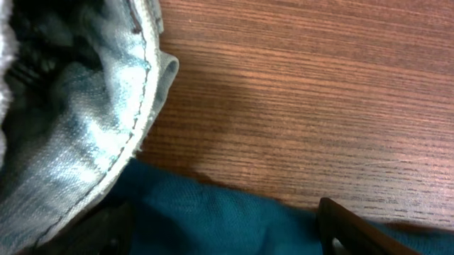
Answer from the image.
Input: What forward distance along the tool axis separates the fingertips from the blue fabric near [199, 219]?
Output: 0.2 in.
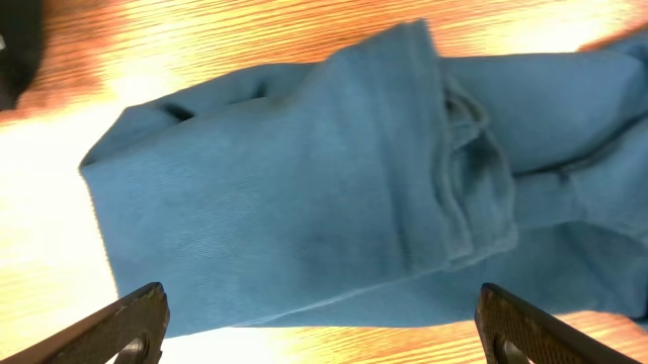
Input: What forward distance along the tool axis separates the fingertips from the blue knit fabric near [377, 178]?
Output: 3.6 in.
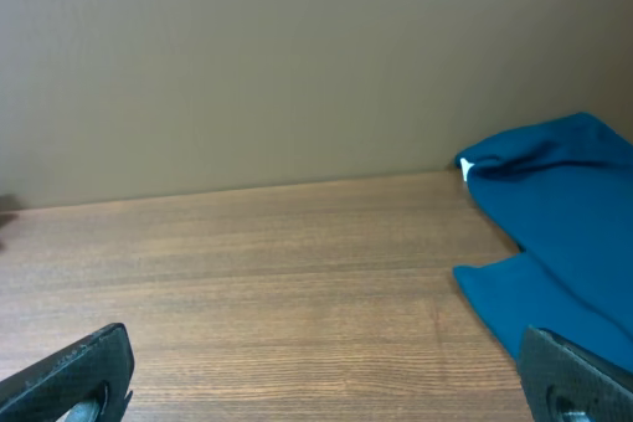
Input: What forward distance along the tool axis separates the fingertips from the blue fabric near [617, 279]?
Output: 8.4 in.
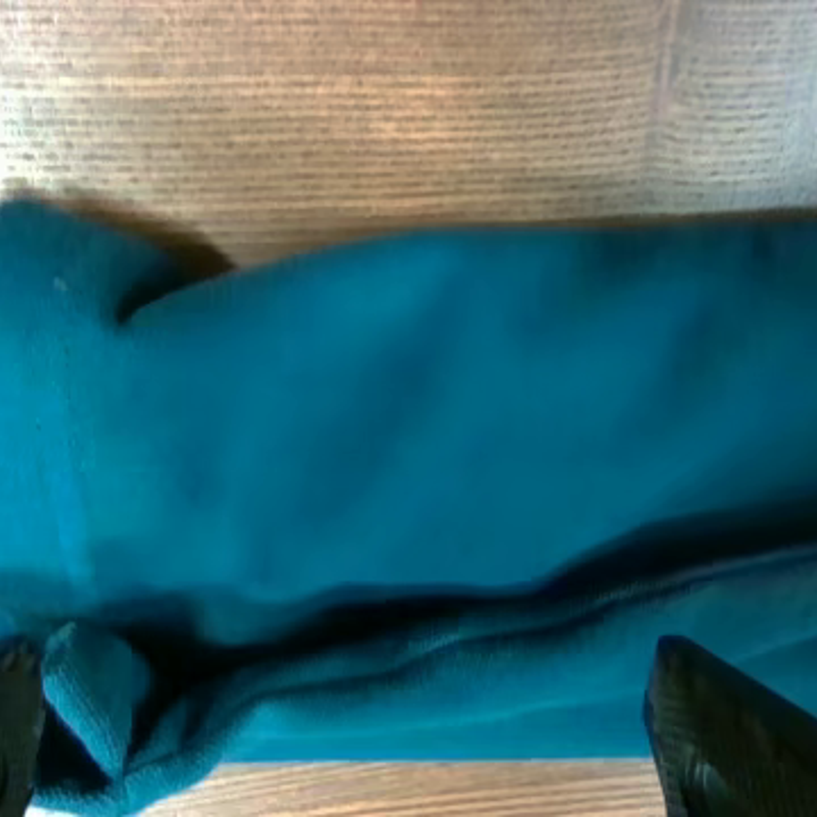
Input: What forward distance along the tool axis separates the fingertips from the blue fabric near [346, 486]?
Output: 2.3 in.
